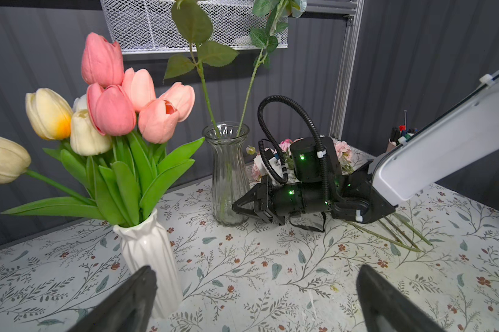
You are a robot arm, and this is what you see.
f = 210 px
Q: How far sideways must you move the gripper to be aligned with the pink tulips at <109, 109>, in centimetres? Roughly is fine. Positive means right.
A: -13
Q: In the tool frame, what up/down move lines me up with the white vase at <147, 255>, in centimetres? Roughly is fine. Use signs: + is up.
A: -14
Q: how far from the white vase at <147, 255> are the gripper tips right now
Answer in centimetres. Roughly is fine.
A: 23
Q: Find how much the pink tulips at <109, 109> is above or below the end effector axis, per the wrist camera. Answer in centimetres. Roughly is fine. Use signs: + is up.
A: 4
